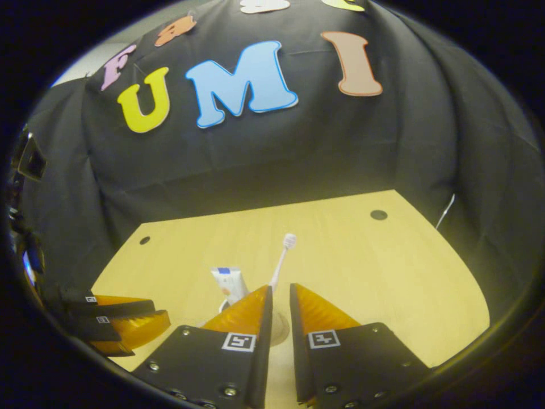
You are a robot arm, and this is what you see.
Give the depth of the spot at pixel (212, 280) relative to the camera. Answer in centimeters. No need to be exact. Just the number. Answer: 36
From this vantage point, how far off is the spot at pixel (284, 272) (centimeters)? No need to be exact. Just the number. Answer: 35
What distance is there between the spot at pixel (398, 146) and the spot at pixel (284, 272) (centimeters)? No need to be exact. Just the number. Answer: 58
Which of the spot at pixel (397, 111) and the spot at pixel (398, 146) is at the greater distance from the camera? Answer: spot at pixel (398, 146)
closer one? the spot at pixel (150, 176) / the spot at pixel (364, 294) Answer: spot at pixel (364, 294)
